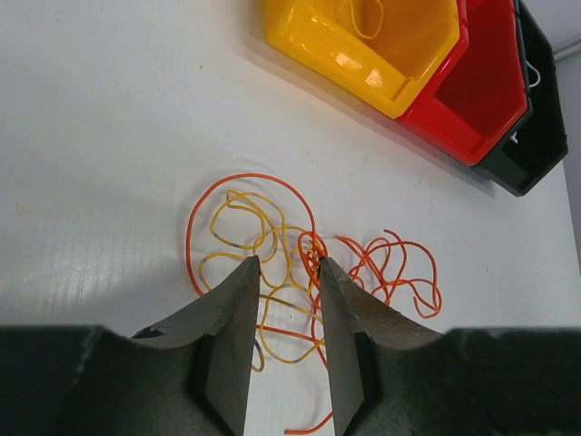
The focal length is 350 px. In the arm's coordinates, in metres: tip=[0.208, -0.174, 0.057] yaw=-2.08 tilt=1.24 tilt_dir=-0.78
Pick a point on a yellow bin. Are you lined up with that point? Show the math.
Yellow bin: pixel (394, 54)
Spot straight below the gripper: (226, 279)
Error right in the picture: about 0.110 m
Error up in the picture: about 0.175 m
Picture right, in the arm's axes = (cos(yaw), sin(yaw)) = (cos(-2.08), sin(-2.08)) = (-0.487, -0.873)
Picture up, in the arm's axes = (-sin(yaw), cos(yaw)) = (0.873, -0.487)
Move = error right * picture right + error up * picture up = 0.110 * (-0.487, -0.873) + 0.175 * (0.873, -0.487) = (0.099, -0.181) m
New position = tip + move = (0.208, -0.174) + (0.099, -0.181) = (0.307, -0.355) m
Length of the move = sqrt(0.099^2 + (-0.181)^2) = 0.206 m
Lined up (within 0.02 m)? 0.206 >= 0.02, so no
